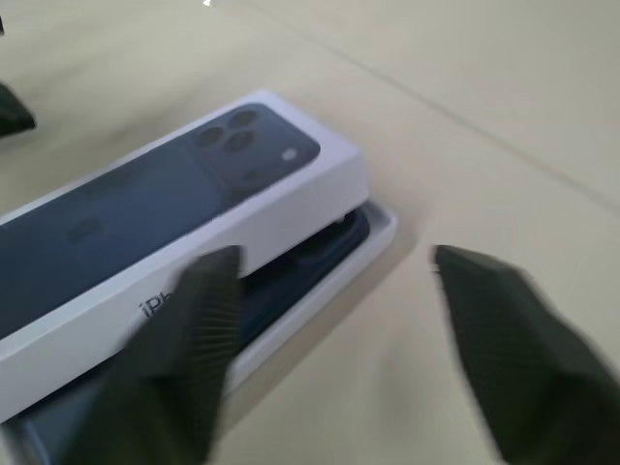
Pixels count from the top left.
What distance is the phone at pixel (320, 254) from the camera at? 17 cm
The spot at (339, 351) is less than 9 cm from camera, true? No
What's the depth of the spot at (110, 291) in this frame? 13 cm
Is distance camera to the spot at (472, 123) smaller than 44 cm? Yes
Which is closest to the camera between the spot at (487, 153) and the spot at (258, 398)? The spot at (258, 398)
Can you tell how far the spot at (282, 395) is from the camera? 15 cm
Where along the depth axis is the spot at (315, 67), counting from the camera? 29 cm
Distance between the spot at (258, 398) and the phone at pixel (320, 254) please 6 cm
